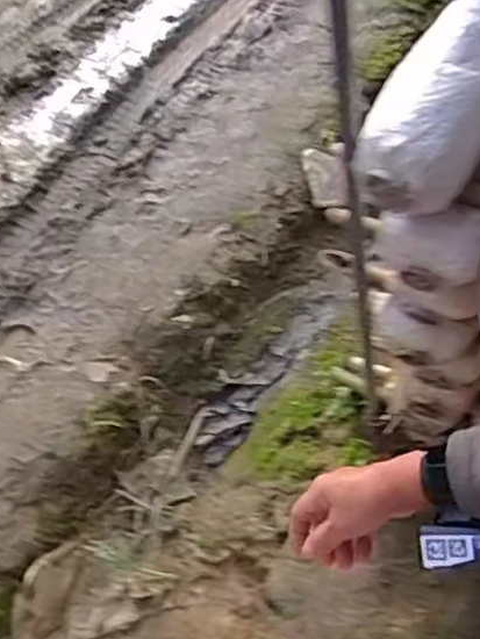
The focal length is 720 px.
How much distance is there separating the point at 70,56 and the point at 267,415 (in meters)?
1.368

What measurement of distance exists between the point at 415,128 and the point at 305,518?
1.516 feet

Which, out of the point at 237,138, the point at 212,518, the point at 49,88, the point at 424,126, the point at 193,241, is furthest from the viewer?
the point at 49,88

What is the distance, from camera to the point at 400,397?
1336 mm

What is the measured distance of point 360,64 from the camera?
7.046ft

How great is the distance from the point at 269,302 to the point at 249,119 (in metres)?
0.576

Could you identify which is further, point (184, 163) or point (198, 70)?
point (198, 70)

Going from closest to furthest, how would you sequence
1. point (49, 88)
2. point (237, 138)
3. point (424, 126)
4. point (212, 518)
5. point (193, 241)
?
point (424, 126) < point (212, 518) < point (193, 241) < point (237, 138) < point (49, 88)

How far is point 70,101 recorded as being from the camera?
2168 millimetres

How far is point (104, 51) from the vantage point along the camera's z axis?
2.300 meters

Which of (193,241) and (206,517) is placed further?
(193,241)

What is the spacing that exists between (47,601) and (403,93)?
1.155m

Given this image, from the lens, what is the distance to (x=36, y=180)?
2.006 m

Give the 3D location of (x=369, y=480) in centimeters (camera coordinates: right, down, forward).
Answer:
(10.3, 12.8, 57.1)

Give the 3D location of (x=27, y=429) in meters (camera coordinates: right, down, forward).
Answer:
(-0.443, 0.229, 1.534)

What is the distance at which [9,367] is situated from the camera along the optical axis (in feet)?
5.388

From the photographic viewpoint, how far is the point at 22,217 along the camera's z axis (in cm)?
194.1

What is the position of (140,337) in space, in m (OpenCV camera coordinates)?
(-0.229, 0.041, 1.671)

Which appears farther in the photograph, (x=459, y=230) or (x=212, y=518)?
(x=212, y=518)

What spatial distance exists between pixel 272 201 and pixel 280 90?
1.423ft

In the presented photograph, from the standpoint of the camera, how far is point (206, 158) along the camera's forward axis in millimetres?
1970

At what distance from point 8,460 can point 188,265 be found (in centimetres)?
60.1

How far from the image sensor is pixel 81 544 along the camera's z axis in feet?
4.804
